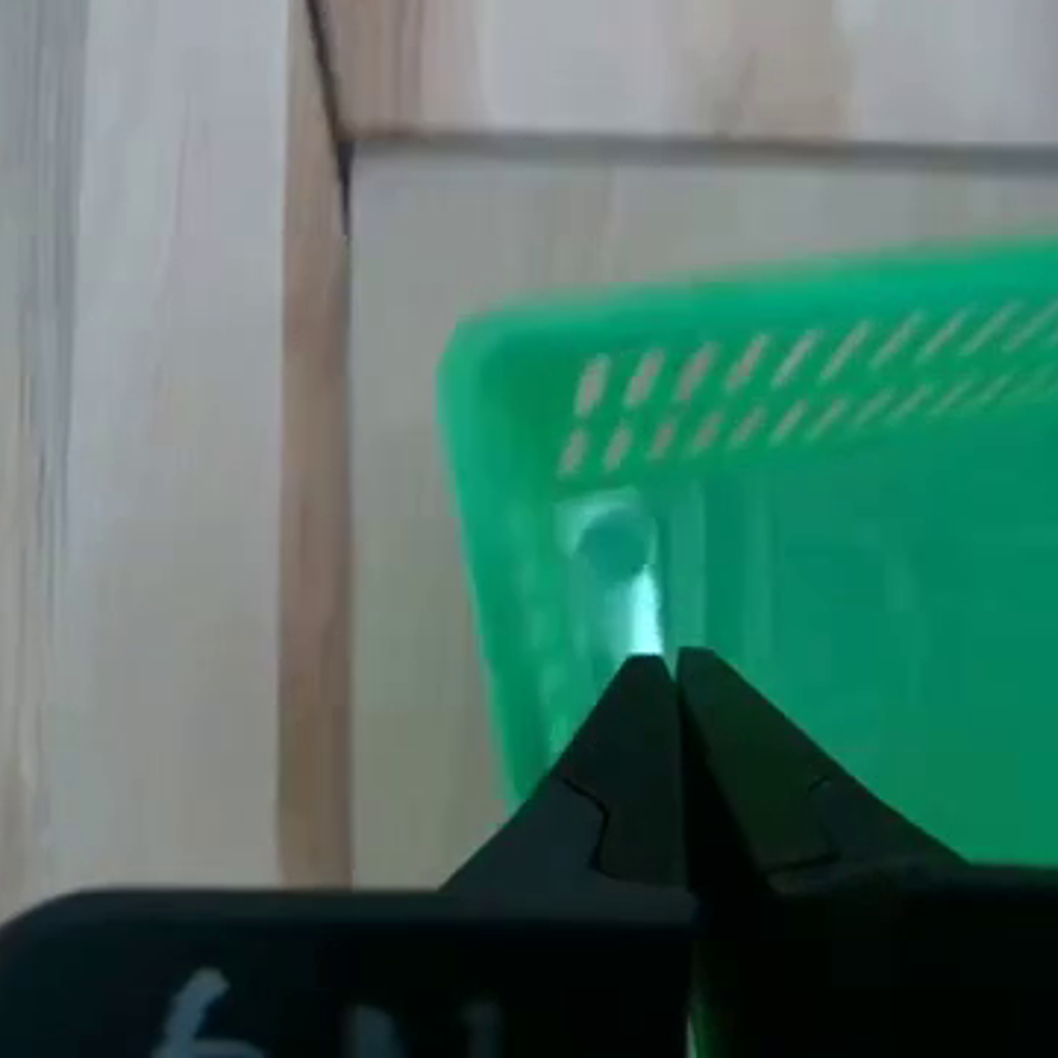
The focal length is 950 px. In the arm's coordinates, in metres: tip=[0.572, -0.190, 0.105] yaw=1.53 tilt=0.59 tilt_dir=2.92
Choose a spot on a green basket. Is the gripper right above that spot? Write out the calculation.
Green basket: at (991, 559)
Spot straight below the gripper: (561, 718)
Offset right in the image ≈ 0.073 m
Offset up in the image ≈ 0.027 m
Image right, in the arm's axes = (cos(yaw), sin(yaw)) = (cos(1.53), sin(1.53)) = (0.041, 0.999)
Image up, in the arm's axes = (-sin(yaw), cos(yaw)) = (-0.999, 0.041)
Move = offset right × image right + offset up × image up = 0.073 × (0.041, 0.999) + 0.027 × (-0.999, 0.041) = (-0.024, 0.074) m
New position = tip + move = (0.572, -0.190) + (-0.024, 0.074) = (0.548, -0.116) m
Distance to move = √((-0.024)² + 0.074²) = 0.078 m
Lined up (within 0.02 m)? 0.078 ≥ 0.02, so no
